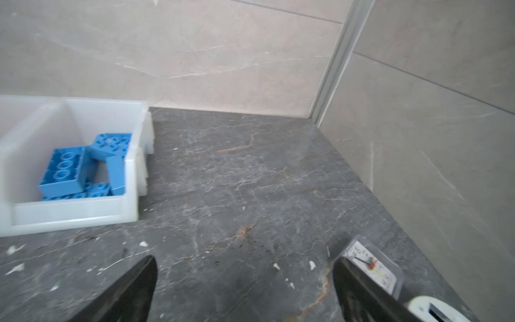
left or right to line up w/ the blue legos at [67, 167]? left
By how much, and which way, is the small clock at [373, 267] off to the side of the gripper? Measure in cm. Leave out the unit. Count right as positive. 15.2
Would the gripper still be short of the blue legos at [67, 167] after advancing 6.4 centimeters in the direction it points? Yes.
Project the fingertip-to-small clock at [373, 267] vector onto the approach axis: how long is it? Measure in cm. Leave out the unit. 7.5
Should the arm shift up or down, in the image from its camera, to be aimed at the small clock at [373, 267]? down
